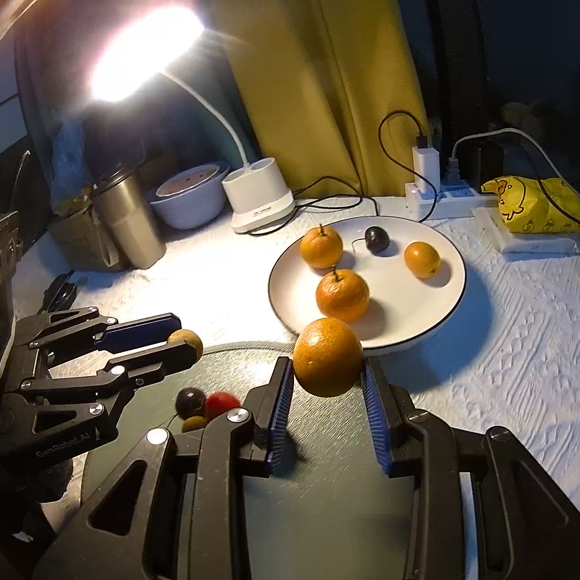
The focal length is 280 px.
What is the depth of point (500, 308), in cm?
21.0
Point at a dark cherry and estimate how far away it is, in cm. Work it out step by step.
Position in the image: (376, 239)
Edges: (366, 229), (386, 249)
Span in pixels = sqrt((386 - 366)**2 + (249 - 229)**2) = 28 px
Physical span ~ 2.9 cm
Distance from the camera = focal length * physical span / span in pixels = 280 * 2.9 / 28 = 29.0 cm
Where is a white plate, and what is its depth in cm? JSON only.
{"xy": [420, 312], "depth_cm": 22.0}
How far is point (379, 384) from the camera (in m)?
0.096
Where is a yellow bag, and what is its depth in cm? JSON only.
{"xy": [536, 205], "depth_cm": 21.7}
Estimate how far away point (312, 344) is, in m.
0.112
